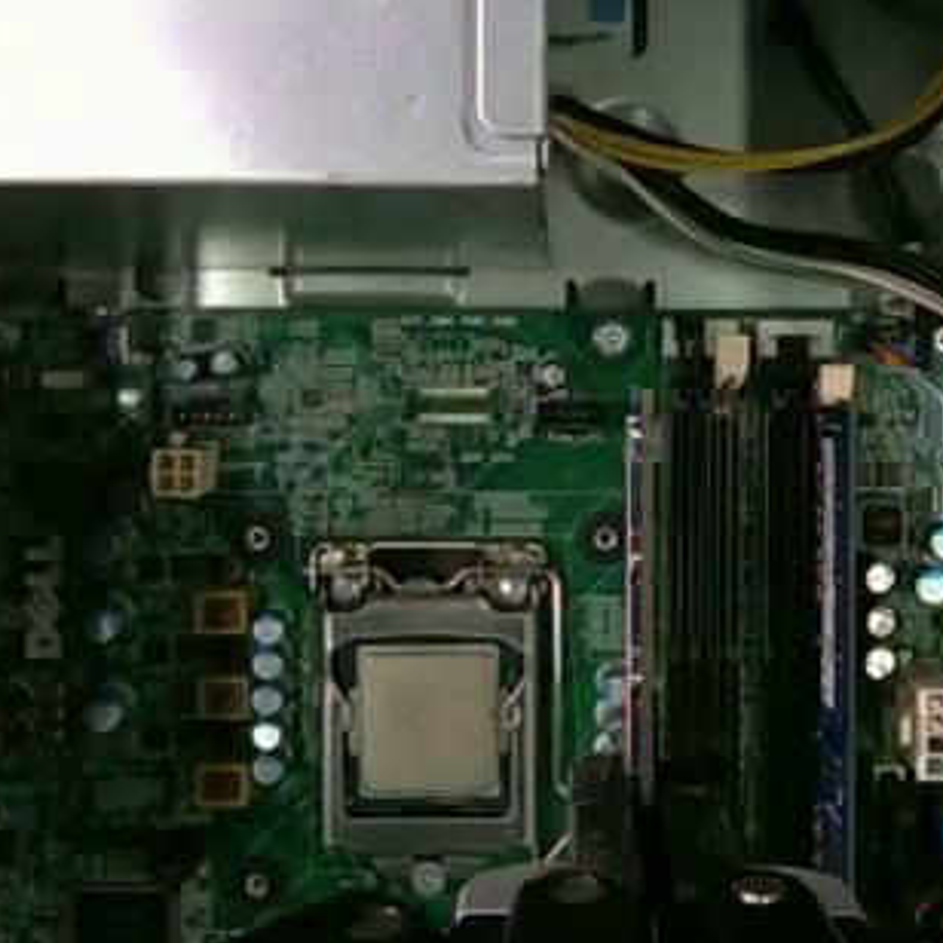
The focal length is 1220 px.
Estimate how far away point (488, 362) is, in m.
0.262
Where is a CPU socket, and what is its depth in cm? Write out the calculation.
Position in the image: (439, 681)
Endpoints: (434, 543), (434, 855)
Apparent span = 855 − 543 = 312 px
Physical span ≈ 6.6 cm
Depth = focal length × physical span ÷ apparent span = 1220 × 6.6 ÷ 312 = 25.8 cm
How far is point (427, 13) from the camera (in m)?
0.122
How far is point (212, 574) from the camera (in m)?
0.260
